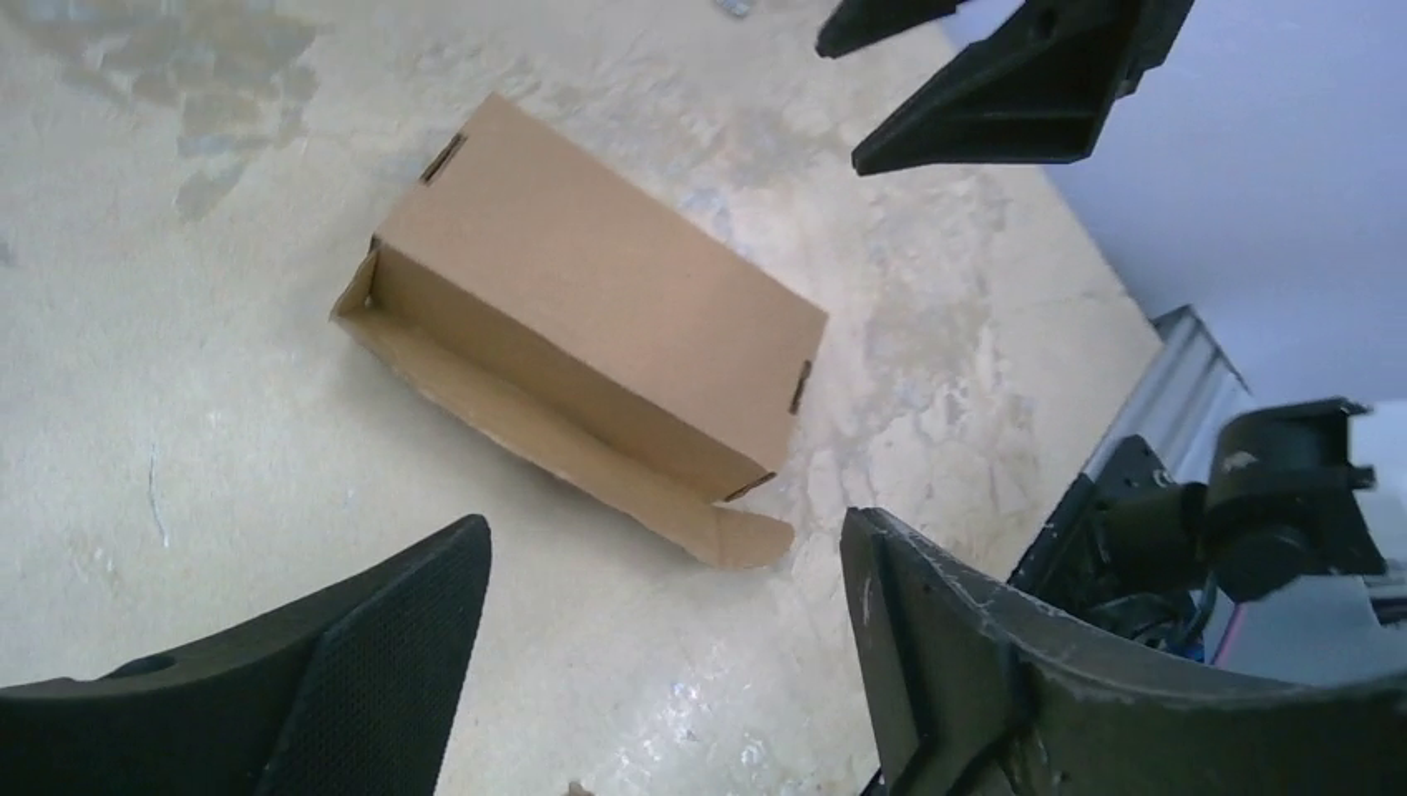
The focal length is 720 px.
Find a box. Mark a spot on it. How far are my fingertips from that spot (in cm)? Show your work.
Where the fingertips would meet: pixel (675, 521), depth ≈ 14.8 cm
Box: pixel (545, 297), depth ≈ 27.7 cm
Ahead = object depth − fingertip depth = 27.7 − 14.8 = 12.9 cm
Right of the fingertips ≈ -5.8 cm
Down from the fingertips ≈ -6.6 cm
Distance = √(ahead² + right² + down²) = √(12.9² + (-5.8)² + (-6.6)²) = 15.6 cm
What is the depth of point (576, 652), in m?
0.288
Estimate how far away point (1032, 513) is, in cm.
45.3
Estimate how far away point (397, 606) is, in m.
0.096
